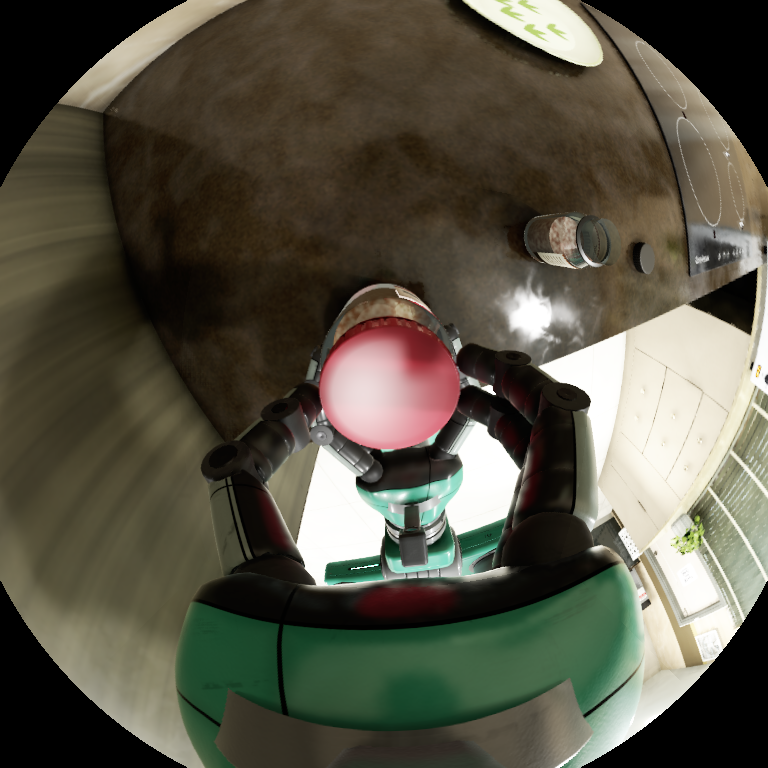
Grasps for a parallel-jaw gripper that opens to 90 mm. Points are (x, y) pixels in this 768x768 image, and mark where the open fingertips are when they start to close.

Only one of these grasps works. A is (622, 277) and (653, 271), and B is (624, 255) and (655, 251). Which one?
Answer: B

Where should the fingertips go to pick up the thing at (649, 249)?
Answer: [[640, 234], [641, 280]]

